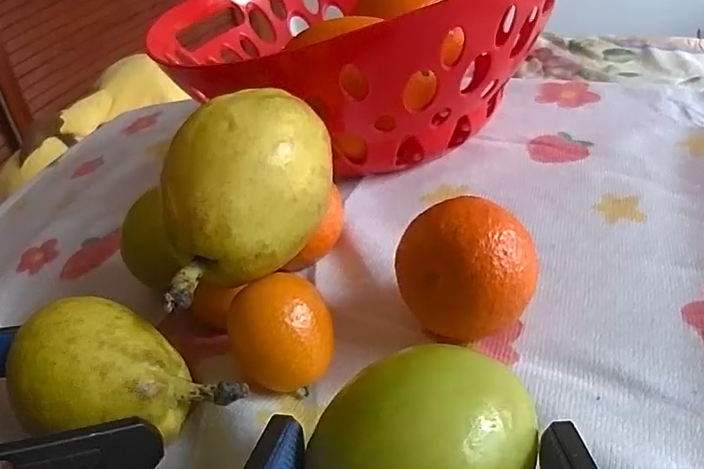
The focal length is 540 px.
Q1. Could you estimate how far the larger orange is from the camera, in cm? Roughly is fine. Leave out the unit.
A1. 15

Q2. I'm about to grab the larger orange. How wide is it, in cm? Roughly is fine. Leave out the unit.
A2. 5

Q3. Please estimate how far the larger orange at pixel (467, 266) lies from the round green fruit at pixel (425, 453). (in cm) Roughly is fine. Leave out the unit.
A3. 7

